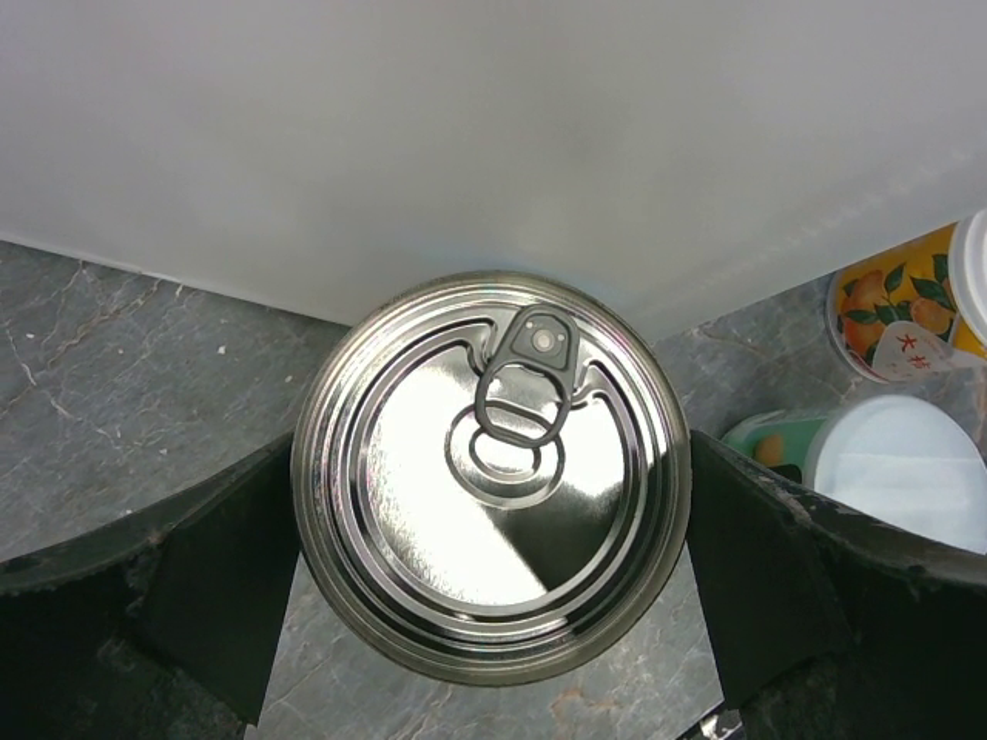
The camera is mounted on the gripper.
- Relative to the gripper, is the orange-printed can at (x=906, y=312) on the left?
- No.
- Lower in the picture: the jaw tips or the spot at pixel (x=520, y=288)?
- In the picture, the jaw tips appear lower than the spot at pixel (x=520, y=288).
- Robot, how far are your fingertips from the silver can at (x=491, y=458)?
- Looks like 2.5 centimeters.
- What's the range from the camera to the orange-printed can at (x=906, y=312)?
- 23.9 centimeters from the camera.
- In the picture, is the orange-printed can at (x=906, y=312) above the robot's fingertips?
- Yes.
